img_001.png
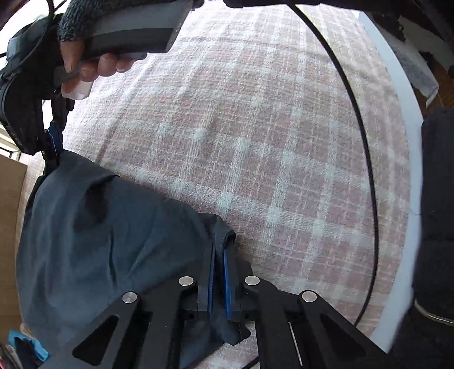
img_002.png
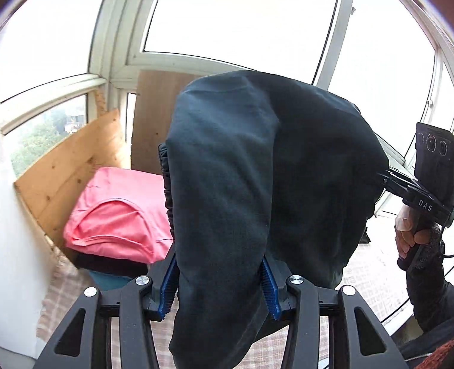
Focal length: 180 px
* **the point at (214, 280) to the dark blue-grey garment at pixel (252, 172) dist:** 5.6 cm
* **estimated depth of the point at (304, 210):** 12.3 cm
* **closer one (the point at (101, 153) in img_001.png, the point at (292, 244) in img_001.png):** the point at (292, 244) in img_001.png
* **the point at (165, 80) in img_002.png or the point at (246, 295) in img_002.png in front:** the point at (246, 295) in img_002.png
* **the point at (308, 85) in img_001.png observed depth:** 16.5 cm
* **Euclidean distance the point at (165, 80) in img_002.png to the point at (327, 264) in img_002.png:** 59.4 cm
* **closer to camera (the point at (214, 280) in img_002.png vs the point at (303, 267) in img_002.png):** the point at (214, 280) in img_002.png
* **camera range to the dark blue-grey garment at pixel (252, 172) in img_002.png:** 9.1 cm
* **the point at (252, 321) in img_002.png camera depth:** 9.1 cm
